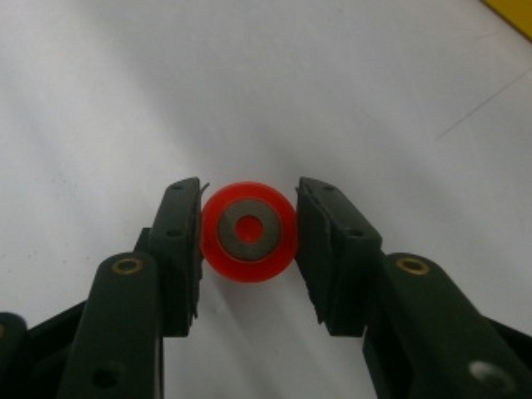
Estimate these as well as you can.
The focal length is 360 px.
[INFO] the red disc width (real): 2.3 cm.
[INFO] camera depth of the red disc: 8.6 cm.
